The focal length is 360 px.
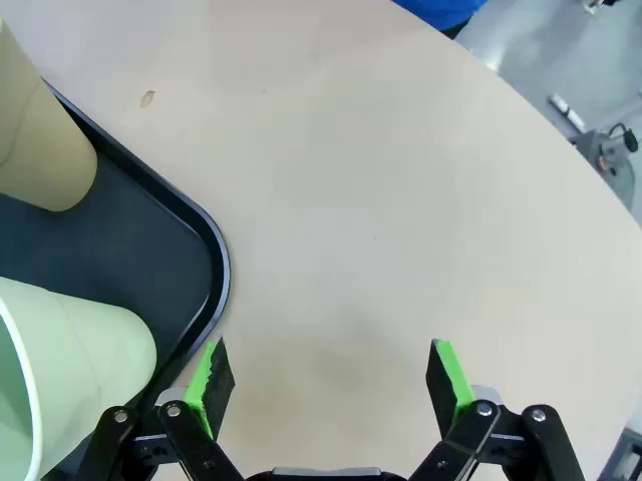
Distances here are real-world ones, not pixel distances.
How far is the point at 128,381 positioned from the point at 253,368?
89mm

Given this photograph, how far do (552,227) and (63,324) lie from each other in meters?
0.354

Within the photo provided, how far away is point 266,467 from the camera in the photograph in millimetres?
225

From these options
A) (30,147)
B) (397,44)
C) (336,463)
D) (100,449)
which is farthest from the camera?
(397,44)

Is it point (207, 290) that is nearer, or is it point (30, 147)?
point (30, 147)

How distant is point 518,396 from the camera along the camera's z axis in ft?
0.847

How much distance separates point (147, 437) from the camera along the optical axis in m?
0.083

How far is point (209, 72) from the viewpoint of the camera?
0.870 feet

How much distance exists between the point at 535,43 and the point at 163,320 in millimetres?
1903

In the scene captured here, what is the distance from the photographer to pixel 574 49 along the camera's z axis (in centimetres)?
140.4

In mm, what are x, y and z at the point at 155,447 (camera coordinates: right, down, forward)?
(-48, 56, 85)

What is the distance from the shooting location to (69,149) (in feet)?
0.628

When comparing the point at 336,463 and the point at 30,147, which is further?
the point at 336,463

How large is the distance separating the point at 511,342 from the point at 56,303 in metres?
0.303

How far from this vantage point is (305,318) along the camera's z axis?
247 mm

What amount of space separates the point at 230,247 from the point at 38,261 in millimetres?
159

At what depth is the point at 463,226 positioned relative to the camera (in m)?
0.273

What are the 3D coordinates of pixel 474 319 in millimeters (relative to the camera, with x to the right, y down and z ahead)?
(115, 54, 263)

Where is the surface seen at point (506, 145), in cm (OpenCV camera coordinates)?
(16.1, -9.3, 29.1)

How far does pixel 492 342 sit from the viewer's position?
0.859 ft

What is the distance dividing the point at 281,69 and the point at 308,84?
0.027 meters

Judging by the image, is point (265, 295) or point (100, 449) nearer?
point (100, 449)

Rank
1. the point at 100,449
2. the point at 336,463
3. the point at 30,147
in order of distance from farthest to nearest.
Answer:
the point at 336,463
the point at 30,147
the point at 100,449
